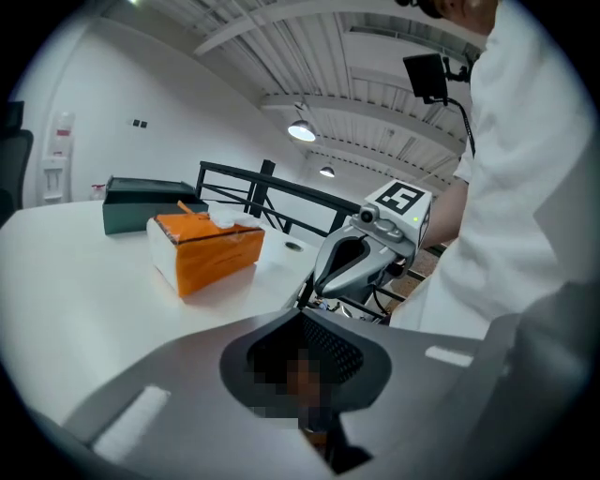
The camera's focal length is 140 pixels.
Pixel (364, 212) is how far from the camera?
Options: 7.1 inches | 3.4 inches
7.1 inches
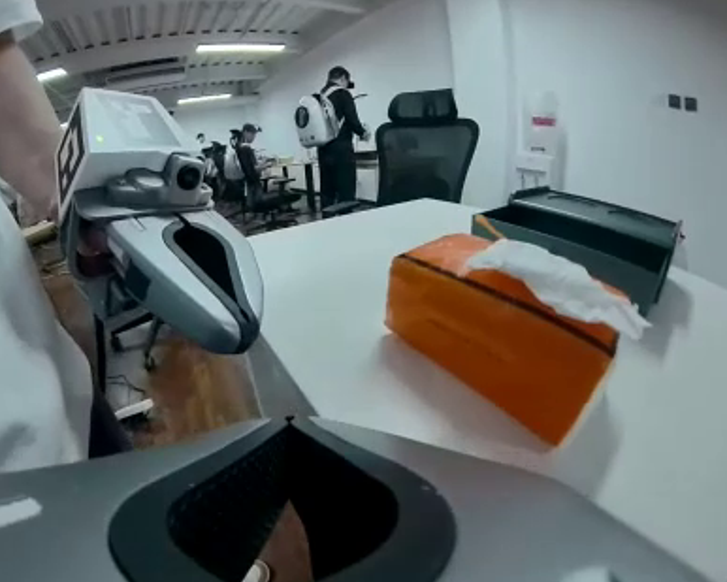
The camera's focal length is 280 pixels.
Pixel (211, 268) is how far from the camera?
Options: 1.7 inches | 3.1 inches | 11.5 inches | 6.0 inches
6.0 inches
